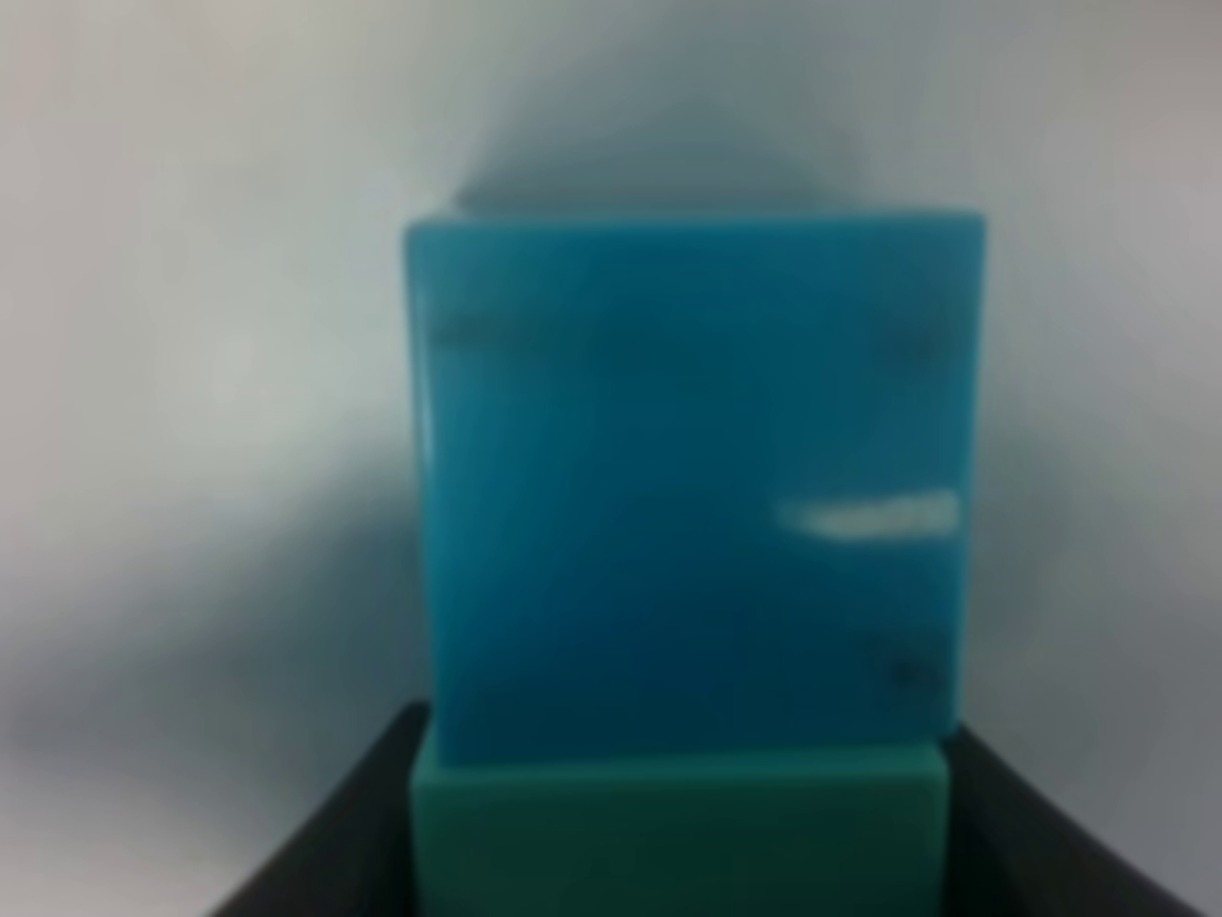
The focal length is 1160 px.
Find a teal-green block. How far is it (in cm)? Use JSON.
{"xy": [678, 831], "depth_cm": 9.0}
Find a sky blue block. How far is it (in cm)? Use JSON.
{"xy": [688, 488], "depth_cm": 8.6}
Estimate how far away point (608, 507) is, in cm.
8.6
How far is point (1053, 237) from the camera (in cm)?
11.9
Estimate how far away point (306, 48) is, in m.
0.114
